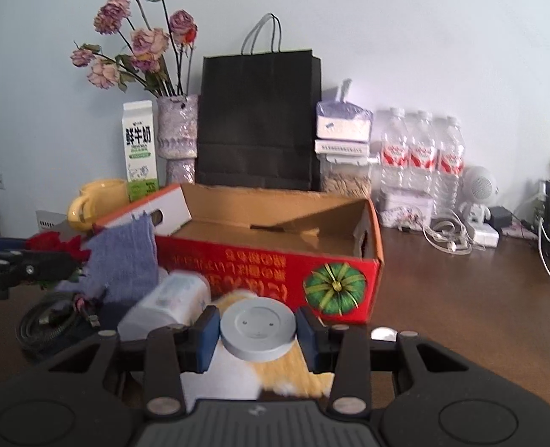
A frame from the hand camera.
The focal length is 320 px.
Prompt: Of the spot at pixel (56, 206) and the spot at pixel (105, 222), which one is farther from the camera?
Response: The spot at pixel (56, 206).

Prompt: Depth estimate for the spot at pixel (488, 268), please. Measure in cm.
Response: About 41.3 cm.

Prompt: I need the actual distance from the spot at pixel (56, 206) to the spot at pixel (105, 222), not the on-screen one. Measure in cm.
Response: About 98.8 cm.

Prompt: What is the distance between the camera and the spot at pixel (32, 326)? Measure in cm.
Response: About 24.1 cm.

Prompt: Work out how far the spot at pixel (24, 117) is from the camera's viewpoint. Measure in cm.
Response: About 99.0 cm.

